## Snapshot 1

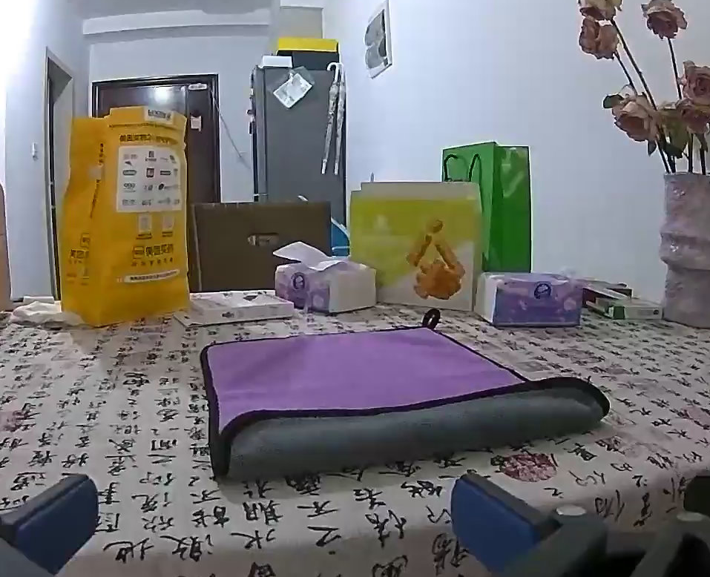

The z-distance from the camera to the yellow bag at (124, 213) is 70.9 cm.
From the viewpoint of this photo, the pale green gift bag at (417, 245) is 87.0 cm away.
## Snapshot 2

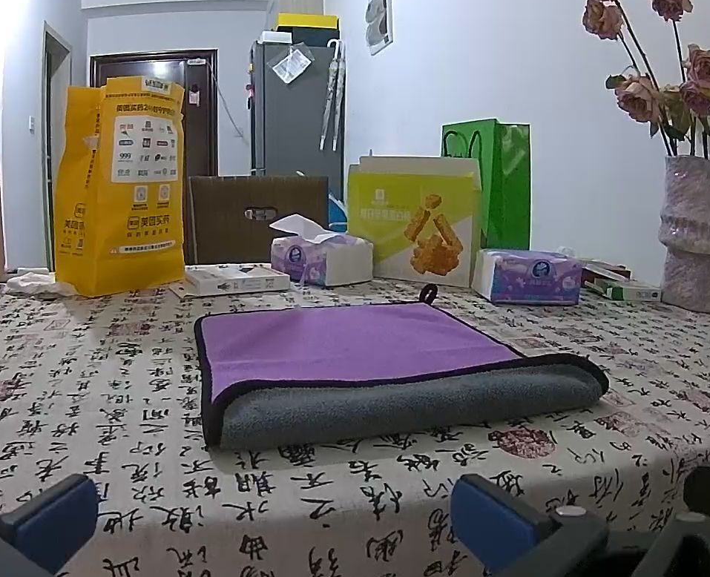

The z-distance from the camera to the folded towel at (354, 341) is 52.8 cm.
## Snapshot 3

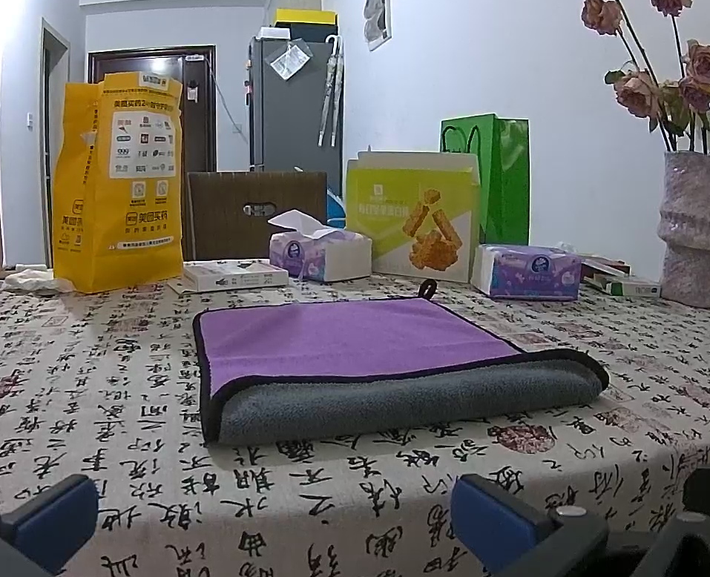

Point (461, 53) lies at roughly 179.0 cm from the camera.
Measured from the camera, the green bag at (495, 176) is 88.4 cm away.
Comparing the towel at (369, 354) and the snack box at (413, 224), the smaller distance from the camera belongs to the towel.
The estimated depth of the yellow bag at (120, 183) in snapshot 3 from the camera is 69.5 cm.
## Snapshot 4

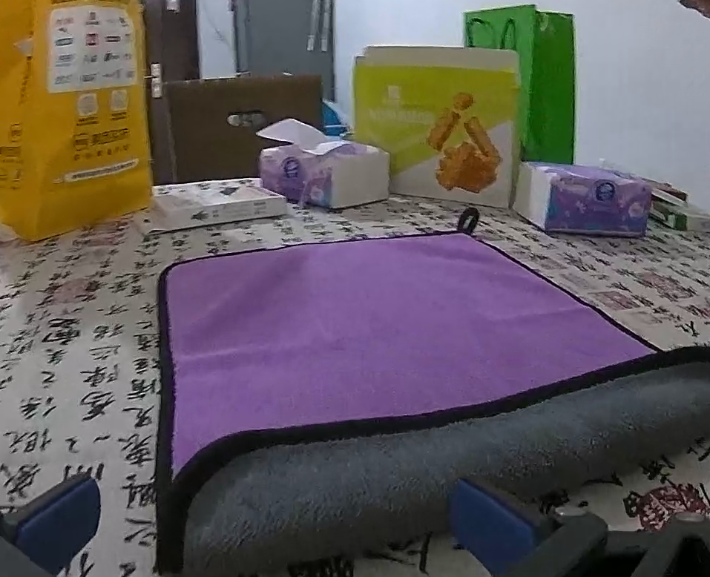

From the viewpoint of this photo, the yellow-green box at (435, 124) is 66.6 cm away.
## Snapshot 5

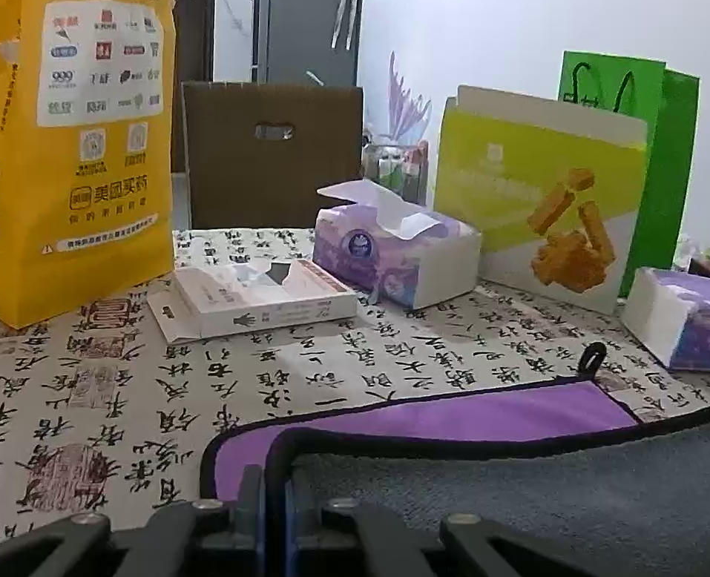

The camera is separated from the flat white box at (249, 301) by 41.4 cm.
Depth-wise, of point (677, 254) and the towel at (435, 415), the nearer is the towel at (435, 415).
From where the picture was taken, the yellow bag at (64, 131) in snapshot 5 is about 34.6 cm away.
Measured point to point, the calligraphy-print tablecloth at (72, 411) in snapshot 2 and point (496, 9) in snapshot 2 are 165.6 cm apart.
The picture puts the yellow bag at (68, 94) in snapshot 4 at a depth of 49.6 cm.
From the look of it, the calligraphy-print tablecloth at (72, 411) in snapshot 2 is 34.5 cm from the camera.
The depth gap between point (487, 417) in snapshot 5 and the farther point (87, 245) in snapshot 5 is 6.7 cm.
